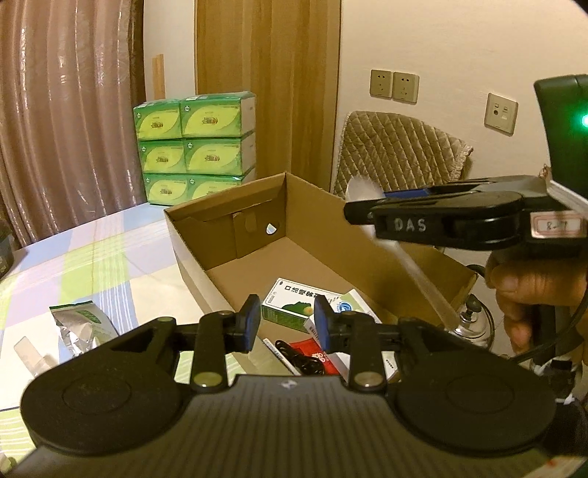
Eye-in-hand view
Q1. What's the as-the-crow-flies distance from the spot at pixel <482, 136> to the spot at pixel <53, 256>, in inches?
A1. 41.1 inches.

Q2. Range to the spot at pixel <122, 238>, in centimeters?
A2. 49.9 centimeters.

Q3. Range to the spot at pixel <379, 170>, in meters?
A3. 0.767 meters.

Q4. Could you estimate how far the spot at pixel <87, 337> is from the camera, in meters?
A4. 0.247 meters.

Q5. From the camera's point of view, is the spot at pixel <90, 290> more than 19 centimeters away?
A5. Yes.

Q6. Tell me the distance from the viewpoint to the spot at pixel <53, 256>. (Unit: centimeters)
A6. 43.1 centimeters.

